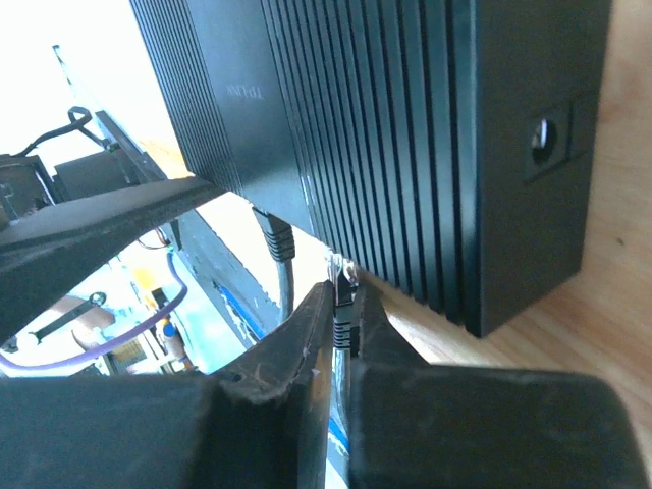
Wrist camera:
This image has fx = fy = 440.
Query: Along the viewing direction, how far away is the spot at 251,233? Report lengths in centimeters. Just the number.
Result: 23.4
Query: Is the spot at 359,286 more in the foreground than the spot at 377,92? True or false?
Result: false
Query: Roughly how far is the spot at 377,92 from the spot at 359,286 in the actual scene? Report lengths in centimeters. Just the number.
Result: 8.5
